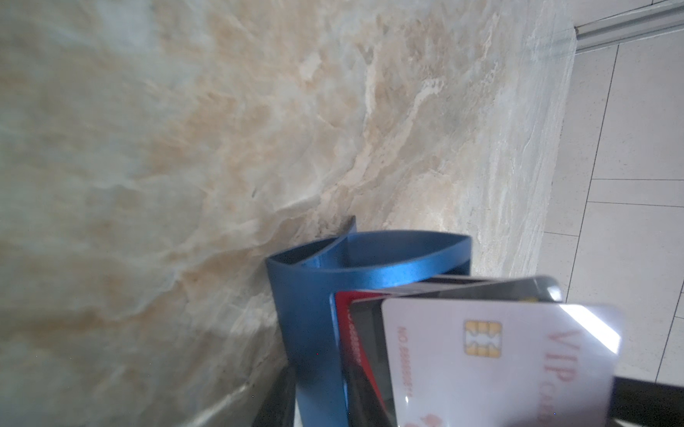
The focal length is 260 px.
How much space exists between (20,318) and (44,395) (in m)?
0.02

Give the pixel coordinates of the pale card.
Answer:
[494,369]

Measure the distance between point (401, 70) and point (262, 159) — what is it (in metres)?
0.08

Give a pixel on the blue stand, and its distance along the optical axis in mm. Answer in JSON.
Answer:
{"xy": [306, 324], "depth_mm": 77}

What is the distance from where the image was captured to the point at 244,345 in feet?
0.25

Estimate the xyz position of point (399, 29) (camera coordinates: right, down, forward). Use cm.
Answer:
(2.4, -7.3, 11.7)

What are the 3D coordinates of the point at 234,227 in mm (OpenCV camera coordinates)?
(-31, 4, 71)

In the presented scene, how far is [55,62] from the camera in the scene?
44mm

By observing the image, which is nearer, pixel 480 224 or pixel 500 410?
pixel 500 410

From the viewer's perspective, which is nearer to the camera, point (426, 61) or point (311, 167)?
point (311, 167)

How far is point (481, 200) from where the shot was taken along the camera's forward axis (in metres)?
0.23

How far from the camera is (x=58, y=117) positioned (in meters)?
0.04

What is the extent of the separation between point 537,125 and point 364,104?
0.32 meters

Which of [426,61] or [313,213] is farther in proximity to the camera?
[426,61]

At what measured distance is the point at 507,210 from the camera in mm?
287

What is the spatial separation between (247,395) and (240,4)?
0.11 metres

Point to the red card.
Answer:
(340, 304)

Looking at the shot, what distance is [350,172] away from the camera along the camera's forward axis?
0.341ft

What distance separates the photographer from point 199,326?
0.216 feet

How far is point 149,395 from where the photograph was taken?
0.06 metres
